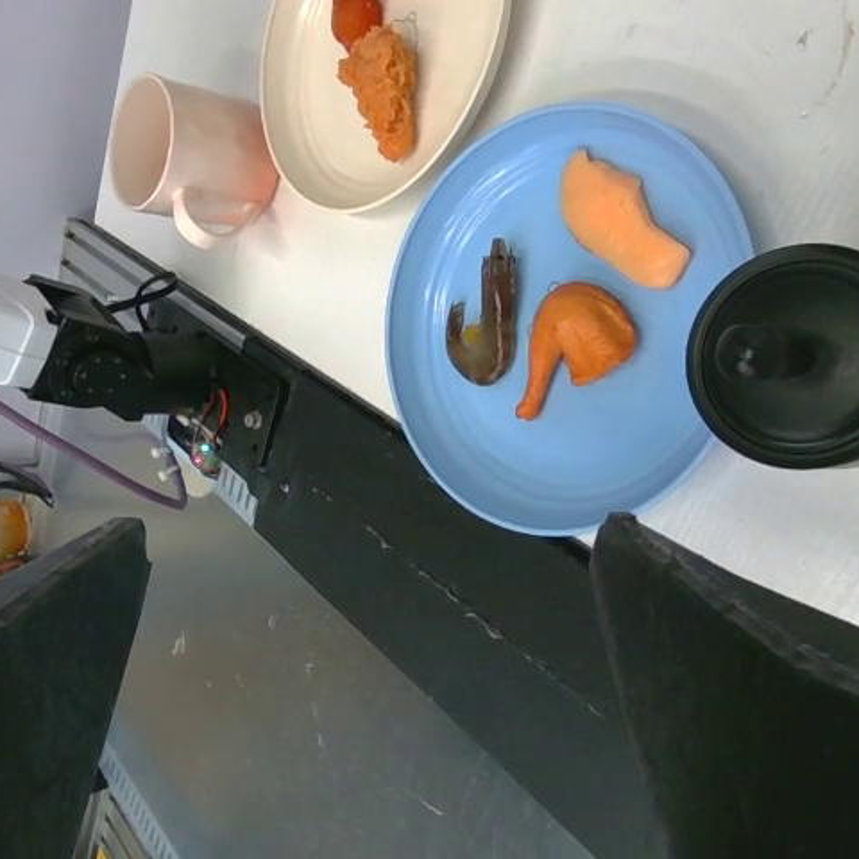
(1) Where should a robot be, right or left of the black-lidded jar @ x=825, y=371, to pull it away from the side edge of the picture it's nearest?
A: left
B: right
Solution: A
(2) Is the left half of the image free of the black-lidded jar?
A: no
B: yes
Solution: B
